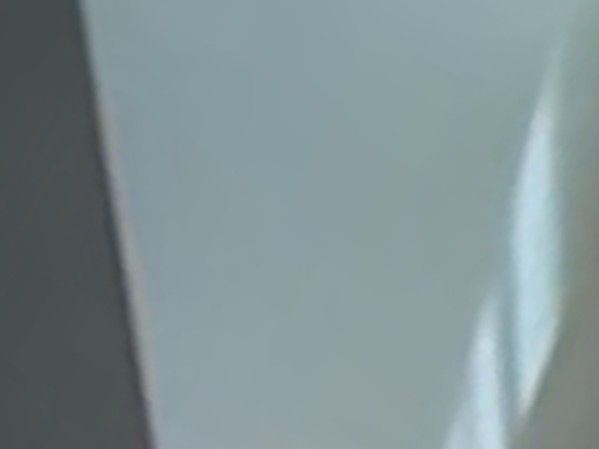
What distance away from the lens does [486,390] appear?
1667 millimetres

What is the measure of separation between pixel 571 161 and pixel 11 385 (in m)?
0.512

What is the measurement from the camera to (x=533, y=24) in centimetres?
157.4

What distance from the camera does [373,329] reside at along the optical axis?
154.2cm

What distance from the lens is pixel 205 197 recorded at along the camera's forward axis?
1352 millimetres

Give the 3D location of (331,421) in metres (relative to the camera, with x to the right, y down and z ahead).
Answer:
(0.024, 0.148, 1.528)

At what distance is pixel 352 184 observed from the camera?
4.863 feet

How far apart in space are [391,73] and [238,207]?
173 millimetres

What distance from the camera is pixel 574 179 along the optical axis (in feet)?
5.604

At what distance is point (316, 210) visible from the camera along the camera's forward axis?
1.457 metres

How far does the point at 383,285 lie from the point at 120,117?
375 millimetres

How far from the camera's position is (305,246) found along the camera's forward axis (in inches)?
57.39

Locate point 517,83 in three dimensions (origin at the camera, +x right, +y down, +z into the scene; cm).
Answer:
(16.9, -10.9, 157.6)

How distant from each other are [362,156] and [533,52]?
0.184 m

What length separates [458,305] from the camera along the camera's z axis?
1.606m

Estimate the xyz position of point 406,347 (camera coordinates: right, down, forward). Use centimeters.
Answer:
(8.3, 9.5, 157.6)
